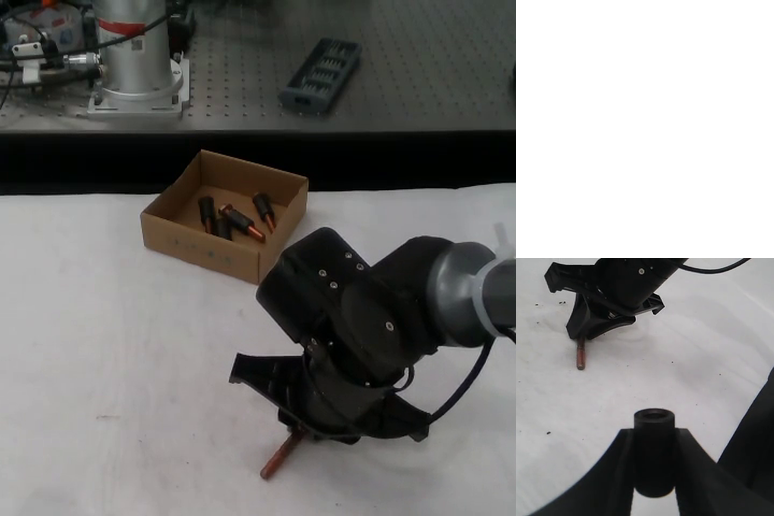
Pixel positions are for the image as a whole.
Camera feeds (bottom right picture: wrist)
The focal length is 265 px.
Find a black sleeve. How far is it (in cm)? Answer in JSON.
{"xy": [654, 453], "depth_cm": 10.3}
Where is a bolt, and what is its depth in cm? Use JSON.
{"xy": [581, 358], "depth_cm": 31.2}
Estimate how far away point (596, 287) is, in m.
0.26
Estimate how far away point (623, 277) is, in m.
0.26
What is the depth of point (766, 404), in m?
0.42
